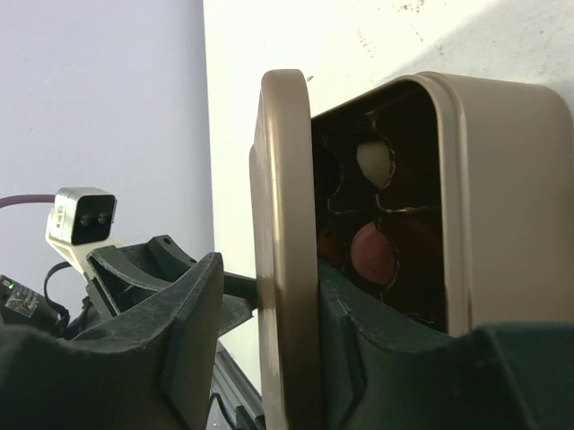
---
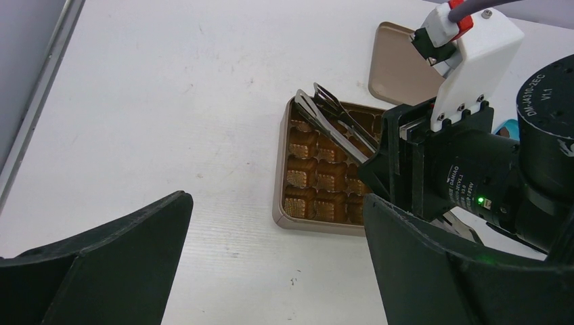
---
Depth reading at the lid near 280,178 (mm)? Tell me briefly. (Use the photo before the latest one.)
Roughly 113 millimeters from the viewpoint.
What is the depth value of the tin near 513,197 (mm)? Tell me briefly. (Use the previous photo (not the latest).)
132 millimeters or so.
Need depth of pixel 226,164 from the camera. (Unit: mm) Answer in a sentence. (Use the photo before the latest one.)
Pixel 226,164 sits about 591 millimeters away.
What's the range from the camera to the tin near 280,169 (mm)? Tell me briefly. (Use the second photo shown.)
About 392 millimeters.
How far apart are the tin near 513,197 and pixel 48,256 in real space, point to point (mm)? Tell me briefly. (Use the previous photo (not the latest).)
About 694 millimeters apart.
